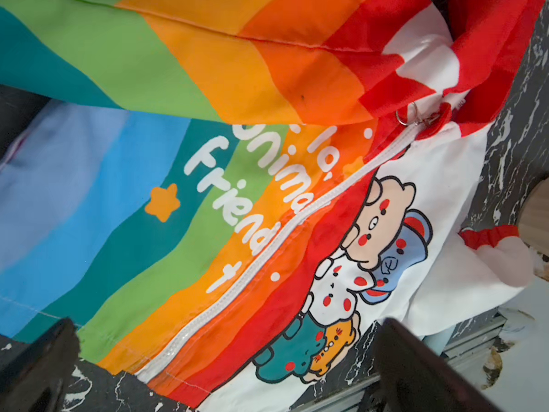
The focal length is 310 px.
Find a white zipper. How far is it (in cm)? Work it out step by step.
Position in the image: (154, 367)
Edges: (137, 377), (414, 122)
Span in the image = sqrt((414 - 137)^2 + (377 - 122)^2) = 377 px
Actual span: about 29.0 cm
Distance = focal length * actual span / span in the image = 310 * 29.0 / 377 = 23.8 cm
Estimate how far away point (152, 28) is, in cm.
13.9
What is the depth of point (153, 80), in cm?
14.6
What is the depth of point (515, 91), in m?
0.340
